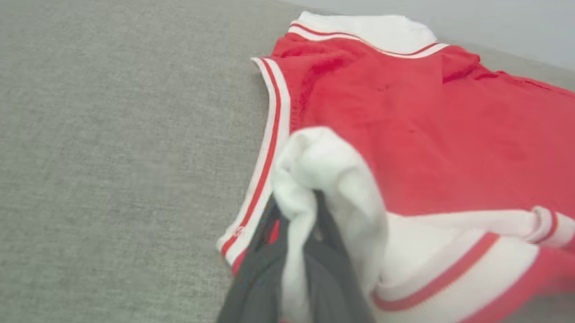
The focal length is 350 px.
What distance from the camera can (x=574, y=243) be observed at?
0.636 ft

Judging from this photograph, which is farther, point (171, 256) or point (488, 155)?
point (488, 155)

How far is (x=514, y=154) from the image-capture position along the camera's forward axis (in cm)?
25.5

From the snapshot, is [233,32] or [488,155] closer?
[488,155]

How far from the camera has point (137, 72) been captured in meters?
0.247

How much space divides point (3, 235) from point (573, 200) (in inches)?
13.21

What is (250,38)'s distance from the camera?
1.015 ft

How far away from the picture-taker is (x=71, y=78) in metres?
0.234

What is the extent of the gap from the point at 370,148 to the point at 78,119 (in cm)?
17.7

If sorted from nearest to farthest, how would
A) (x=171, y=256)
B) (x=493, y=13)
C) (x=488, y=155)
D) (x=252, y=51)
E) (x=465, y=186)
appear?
(x=171, y=256), (x=465, y=186), (x=488, y=155), (x=252, y=51), (x=493, y=13)

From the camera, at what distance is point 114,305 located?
146mm

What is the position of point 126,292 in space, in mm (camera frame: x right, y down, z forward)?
(-68, 56, 150)

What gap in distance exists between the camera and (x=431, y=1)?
1.845ft

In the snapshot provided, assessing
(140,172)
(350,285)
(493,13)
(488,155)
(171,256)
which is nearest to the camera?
(350,285)

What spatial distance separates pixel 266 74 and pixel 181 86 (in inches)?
2.31

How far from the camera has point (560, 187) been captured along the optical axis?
23.6cm

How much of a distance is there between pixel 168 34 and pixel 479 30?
0.545 meters

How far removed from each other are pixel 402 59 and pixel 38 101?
275 millimetres

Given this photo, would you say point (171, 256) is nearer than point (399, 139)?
Yes

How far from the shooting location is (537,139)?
27.6cm

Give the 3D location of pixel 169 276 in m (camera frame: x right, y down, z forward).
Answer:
(-0.052, 0.051, 0.157)

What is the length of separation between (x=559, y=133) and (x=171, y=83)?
0.325m

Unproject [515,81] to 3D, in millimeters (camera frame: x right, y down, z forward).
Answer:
(234, -83, 339)
